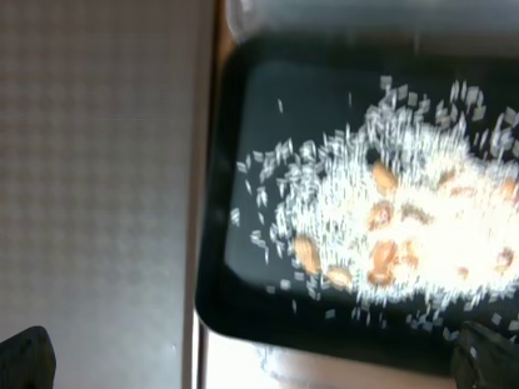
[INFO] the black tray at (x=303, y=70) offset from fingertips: 4 cm right / 5 cm up / 21 cm forward
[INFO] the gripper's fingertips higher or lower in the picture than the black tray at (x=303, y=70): lower
